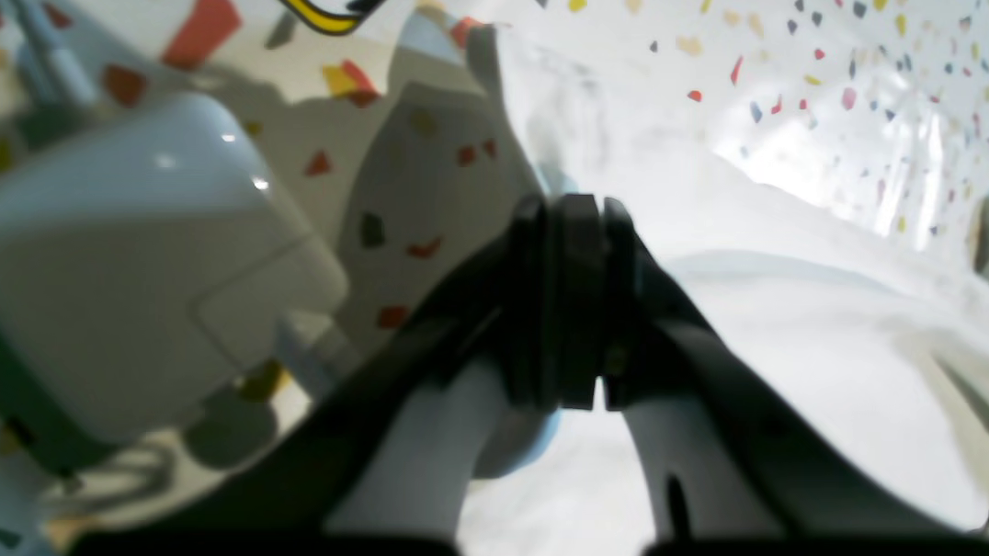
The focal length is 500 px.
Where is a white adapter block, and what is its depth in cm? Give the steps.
Pixel: (127, 272)
Endpoints: (57, 145), (227, 381)
Span in pixels = sqrt((227 - 57)^2 + (381 - 145)^2) = 291 px
Physical span ≈ 5.5 cm
Depth = focal length * physical span / span in pixels = 500 * 5.5 / 291 = 9.5 cm
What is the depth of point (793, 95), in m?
0.238
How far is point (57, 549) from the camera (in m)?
0.113
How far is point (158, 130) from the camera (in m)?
0.097
